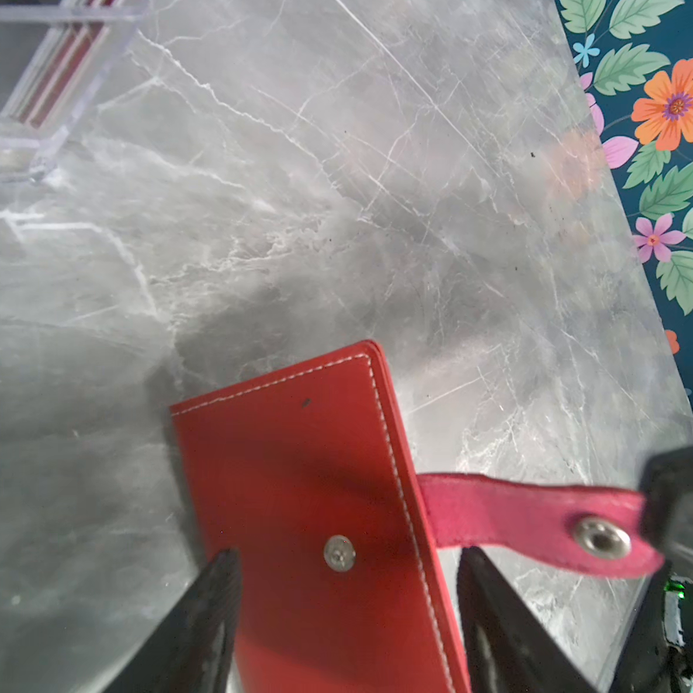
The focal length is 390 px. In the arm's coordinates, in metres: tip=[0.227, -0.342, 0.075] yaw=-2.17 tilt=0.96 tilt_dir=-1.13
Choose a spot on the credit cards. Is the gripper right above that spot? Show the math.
Credit cards: at (58, 65)
Spot straight below the gripper: (319, 561)
Offset right in the image ≈ -0.078 m
Offset up in the image ≈ 0.113 m
Image right, in the arm's axes = (cos(yaw), sin(yaw)) = (cos(-2.17), sin(-2.17)) = (-0.564, -0.826)
Image up, in the arm's axes = (-sin(yaw), cos(yaw)) = (0.826, -0.564)
Move = offset right × image right + offset up × image up = -0.078 × (-0.564, -0.826) + 0.113 × (0.826, -0.564) = (0.137, 0.001) m
New position = tip + move = (0.227, -0.342) + (0.137, 0.001) = (0.364, -0.341) m
Length of the move = √(0.137² + 0.001²) = 0.137 m
Lined up (within 0.02 m)? 0.137 ≥ 0.02, so no
